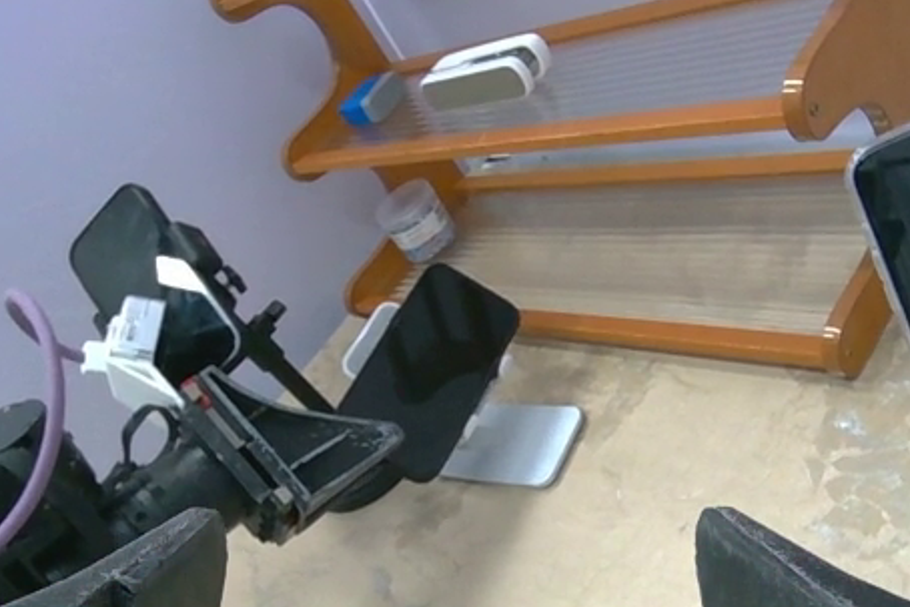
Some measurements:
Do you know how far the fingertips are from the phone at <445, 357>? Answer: 42.5cm away.
